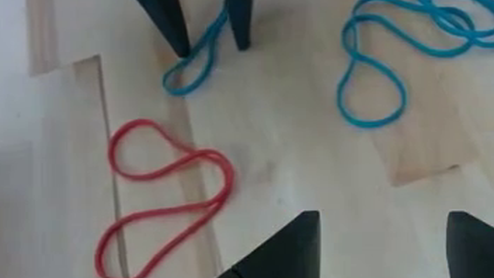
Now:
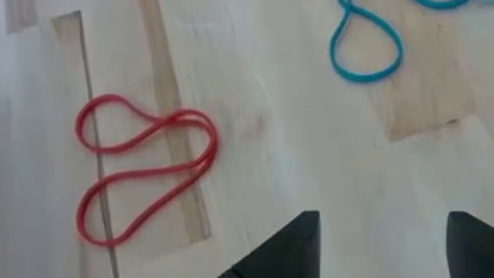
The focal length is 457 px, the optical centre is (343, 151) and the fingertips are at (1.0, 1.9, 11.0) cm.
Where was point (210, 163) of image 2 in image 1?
[222, 204]
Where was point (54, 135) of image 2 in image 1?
[74, 177]
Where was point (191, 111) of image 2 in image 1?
[207, 151]
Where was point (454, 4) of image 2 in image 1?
[454, 53]
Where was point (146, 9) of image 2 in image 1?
[161, 54]
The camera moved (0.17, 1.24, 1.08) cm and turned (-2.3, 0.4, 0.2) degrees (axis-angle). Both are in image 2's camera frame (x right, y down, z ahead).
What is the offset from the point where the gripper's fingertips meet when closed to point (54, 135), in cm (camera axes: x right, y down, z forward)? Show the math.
In image 1: (74, 177)
Lens distortion: small
Without the rotation = (74, 177) rotated by (2.3, -0.4, -0.2) degrees = (70, 160)
Shift in y = 160 - 135 = 25 px
Pixels from centre = 160 - 151 = 9 px
Depth = (focal length · move down - pixels from centre · move ahead) / shift = (457 · 1.24 - 9 · 1.08) / 25 = (566.68 - 9.72) / 25 = 556.96 / 25 = 22.3 cm
Right of the camera ≈ -14.3 cm
Down from the camera ≈ -0.8 cm
From the fingertips = (right, down, depth) - fingertips = (-14.3, -0.8, 22.3) - (1.0, 1.9, 11.0) = (-15.3, -2.7, 11.3) cm
Between the fingers? no
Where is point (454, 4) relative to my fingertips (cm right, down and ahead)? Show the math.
In image 1: (454, 53)
Lens distortion: small
Without the rotation = (454, 53) rotated by (2.3, -0.4, -0.2) degrees = (451, 33)
Shift in y = 33 - 4 = 29 px
Pixels from centre = 33 - 151 = -118 px
Depth = (focal length · move down - pixels from centre · move ahead) / shift = (457 · 1.24 - (-118) · 1.08) / 29 = (566.68 - (-127.44)) / 29 = 694.12 / 29 = 23.9 cm
Right of the camera = (x - centre x) · depth / focal length = (454 - 343) · 23.9 / 457 = 5.8 cm
Down from the camera = (y - centre y) · depth / focal length = (4 - 151) · 23.9 / 457 = -7.7 cm
From the fingertips = (right, down, depth) - fingertips = (5.8, -7.7, 23.9) - (1.0, 1.9, 11.0) = (4.8, -9.6, 12.9) cm
Between the fingers? no
